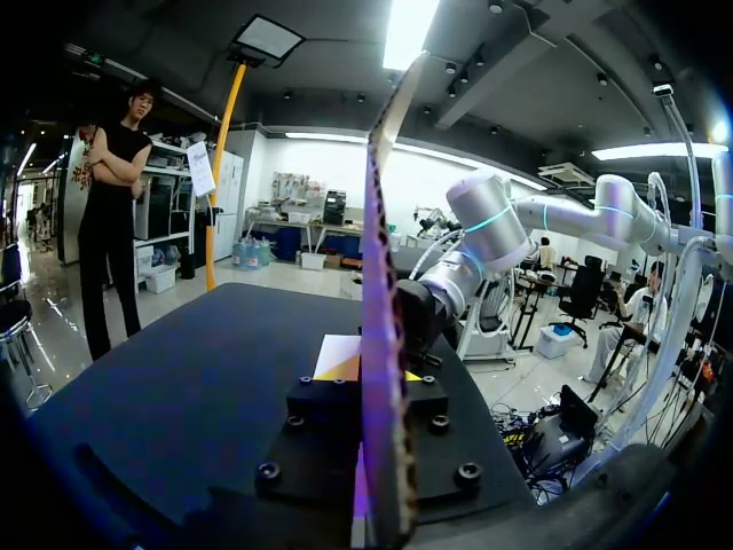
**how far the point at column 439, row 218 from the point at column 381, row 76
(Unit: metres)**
2.70 m

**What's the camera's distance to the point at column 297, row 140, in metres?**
4.43 m

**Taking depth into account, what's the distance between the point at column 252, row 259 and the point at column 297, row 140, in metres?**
2.77 m

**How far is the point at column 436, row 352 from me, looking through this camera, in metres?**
0.49 m

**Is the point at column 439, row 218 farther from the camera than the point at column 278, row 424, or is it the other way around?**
the point at column 439, row 218

